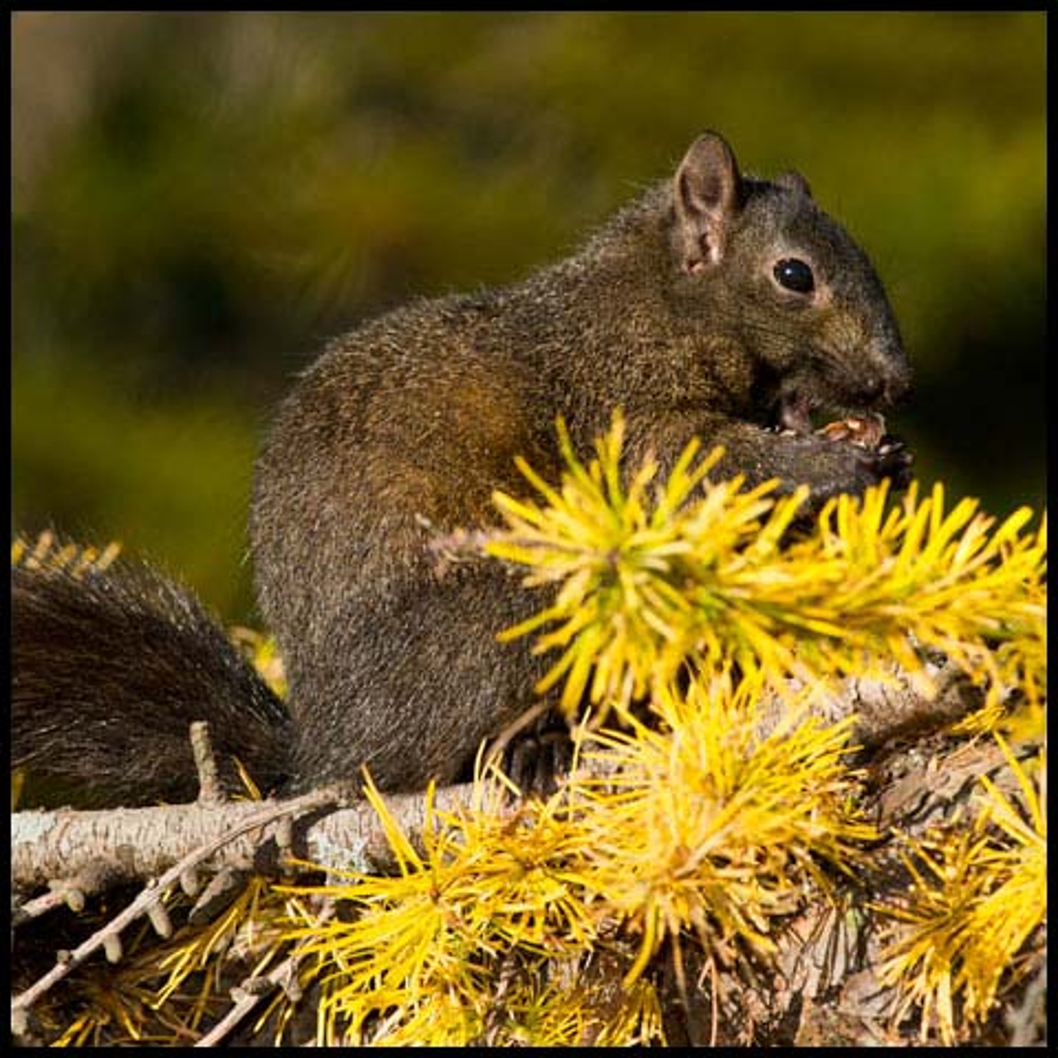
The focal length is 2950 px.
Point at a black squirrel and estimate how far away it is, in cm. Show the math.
Location: (435, 463)
Edges: (31, 768), (845, 239)
Size in the image = sqrt((845 - 31)**2 + (768 - 239)**2) = 971 px
True size ~ 28.1 cm
Distance from the camera = focal length * true size / size in the image = 2950 * 28.1 / 971 = 85.4 cm
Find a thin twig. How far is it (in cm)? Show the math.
Location: (162, 887)
Edges: (12, 1001), (329, 790)
Size in the image = sqrt((329 - 12)**2 + (1001 - 790)**2) = 381 px
True size ~ 9.7 cm
Distance from the camera = focal length * true size / size in the image = 2950 * 9.7 / 381 = 75.1 cm
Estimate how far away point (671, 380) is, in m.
0.90
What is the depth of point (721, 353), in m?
0.91
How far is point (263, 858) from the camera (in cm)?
74.7
